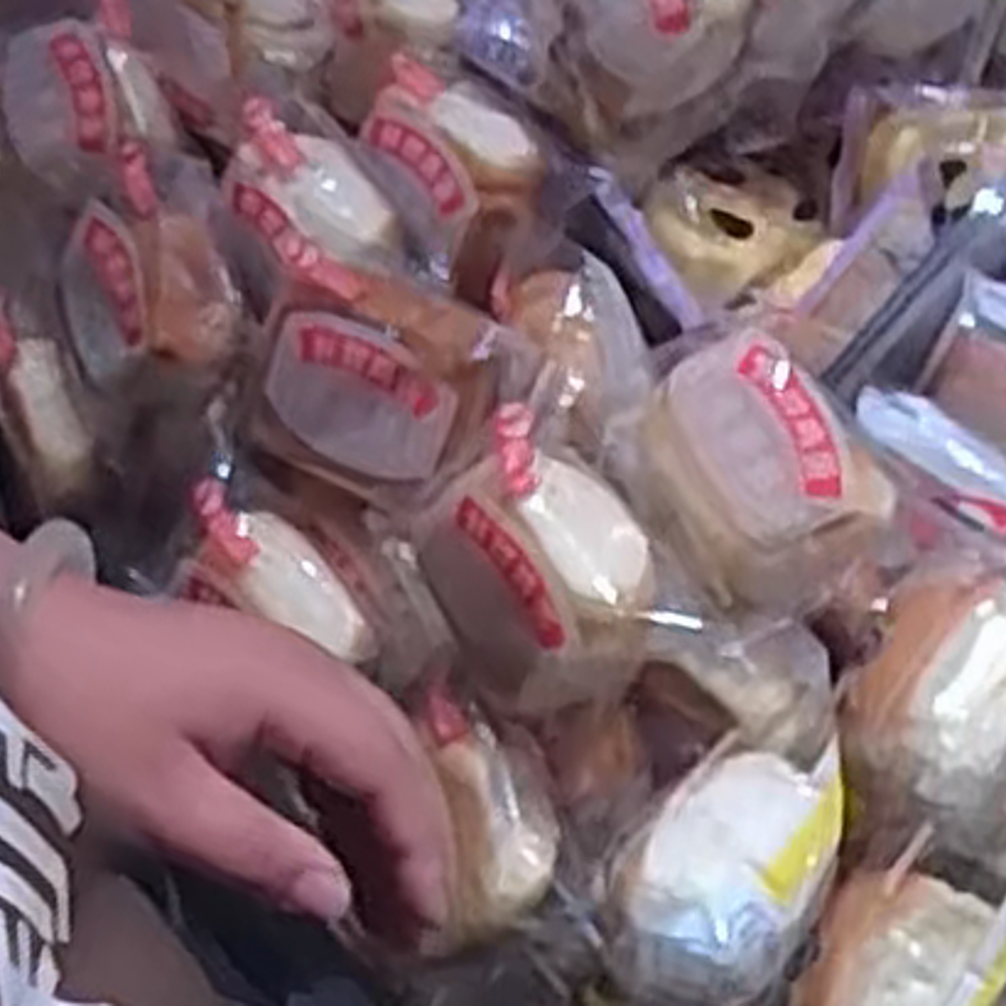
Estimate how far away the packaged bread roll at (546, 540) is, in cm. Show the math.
Endpoints: (433, 496), (630, 680)
True span: about 9.4 cm
Apparent span = sqrt((630 - 433)^2 + (680 - 496)^2) = 270 px
Focal length: about 1840 px
Depth = focal length * true span / apparent span = 1840 * 9.4 / 270 = 64.1 cm
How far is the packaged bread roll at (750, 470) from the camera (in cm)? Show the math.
Endpoints: (667, 373), (842, 579)
True span: about 9.6 cm
Apparent span = sqrt((842 - 667)^2 + (579 - 373)^2) = 270 px
Depth = focal length * true span / apparent span = 1840 * 9.6 / 270 = 65.4 cm
